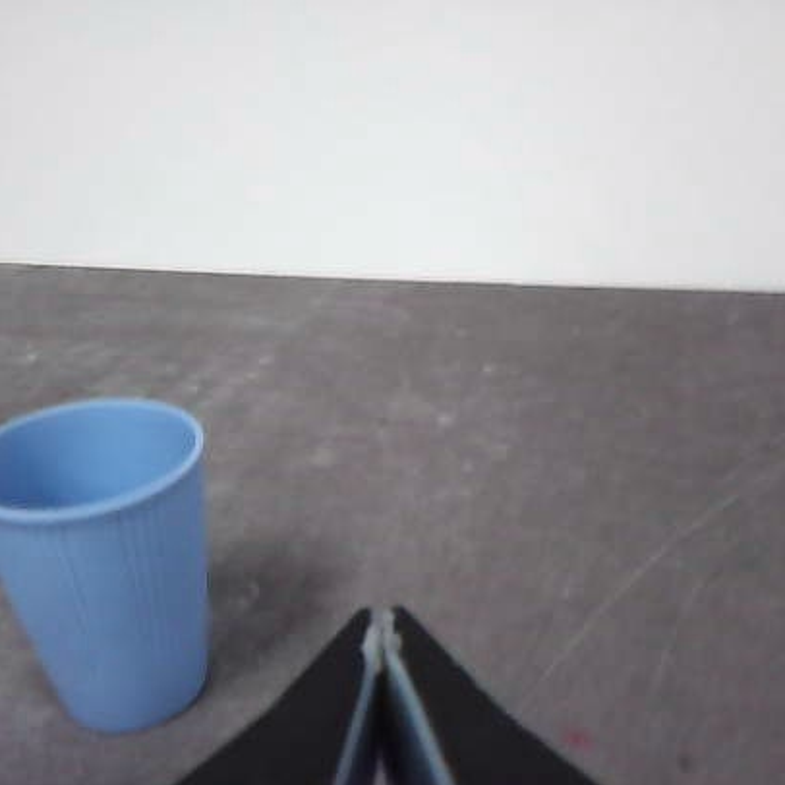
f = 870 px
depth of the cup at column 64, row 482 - 33 cm
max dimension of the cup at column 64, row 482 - 12 cm
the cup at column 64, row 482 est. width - 7 cm
